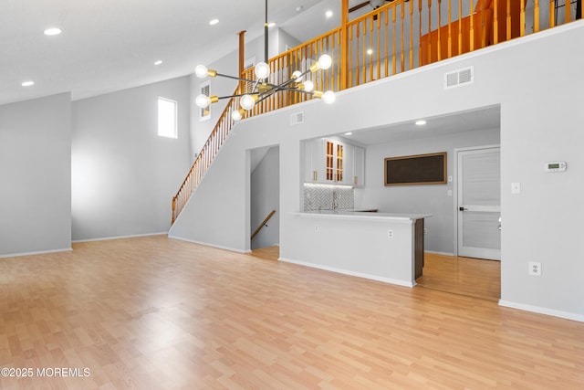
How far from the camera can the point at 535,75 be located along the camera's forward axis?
3131 millimetres

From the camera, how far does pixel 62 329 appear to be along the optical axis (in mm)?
2801

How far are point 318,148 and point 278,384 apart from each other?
4445 millimetres

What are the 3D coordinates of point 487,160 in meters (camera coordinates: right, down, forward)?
(3.78, -0.67, 5.69)

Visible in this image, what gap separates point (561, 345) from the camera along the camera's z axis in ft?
8.02

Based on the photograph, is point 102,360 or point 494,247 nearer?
point 102,360

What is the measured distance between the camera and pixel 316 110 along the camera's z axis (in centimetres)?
509

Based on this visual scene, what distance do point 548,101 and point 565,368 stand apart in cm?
249

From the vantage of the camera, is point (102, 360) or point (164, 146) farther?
point (164, 146)

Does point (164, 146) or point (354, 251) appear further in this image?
point (164, 146)

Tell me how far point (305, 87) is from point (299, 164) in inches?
76.6

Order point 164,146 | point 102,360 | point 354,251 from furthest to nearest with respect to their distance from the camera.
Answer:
point 164,146
point 354,251
point 102,360

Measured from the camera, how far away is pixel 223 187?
6.98 metres

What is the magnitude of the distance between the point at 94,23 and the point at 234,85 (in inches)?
218

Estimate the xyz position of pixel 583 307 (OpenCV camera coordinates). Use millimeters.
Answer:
(2866, 1103, 2898)

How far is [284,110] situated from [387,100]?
206cm

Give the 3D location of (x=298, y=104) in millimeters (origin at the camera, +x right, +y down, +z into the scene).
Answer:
(124, -1635, 5336)

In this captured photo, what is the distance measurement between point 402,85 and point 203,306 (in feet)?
12.6

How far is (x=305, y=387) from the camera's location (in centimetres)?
192

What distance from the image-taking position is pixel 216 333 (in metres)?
2.69

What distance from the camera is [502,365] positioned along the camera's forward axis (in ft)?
7.06

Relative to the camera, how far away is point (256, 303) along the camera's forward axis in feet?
11.3

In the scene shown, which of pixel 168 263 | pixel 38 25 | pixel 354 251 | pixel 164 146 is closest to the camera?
pixel 38 25
